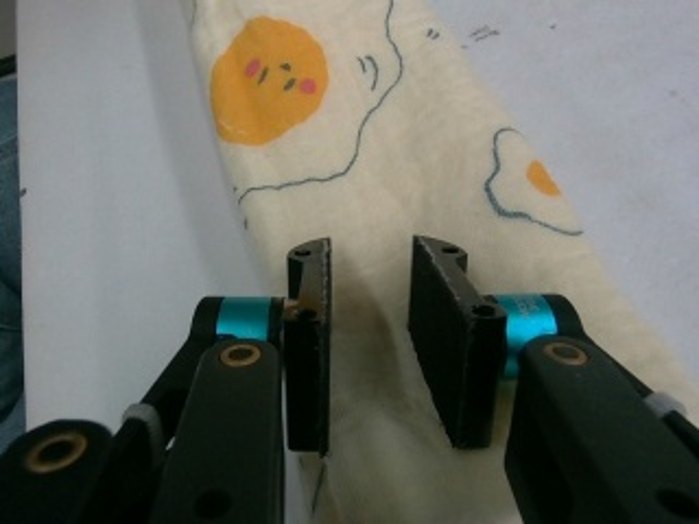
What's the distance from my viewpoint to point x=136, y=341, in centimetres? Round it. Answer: Maybe 12cm.
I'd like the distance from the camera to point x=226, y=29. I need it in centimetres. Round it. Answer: 17cm, roughly.
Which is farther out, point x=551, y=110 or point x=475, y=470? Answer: Point x=551, y=110 is the more distant one.
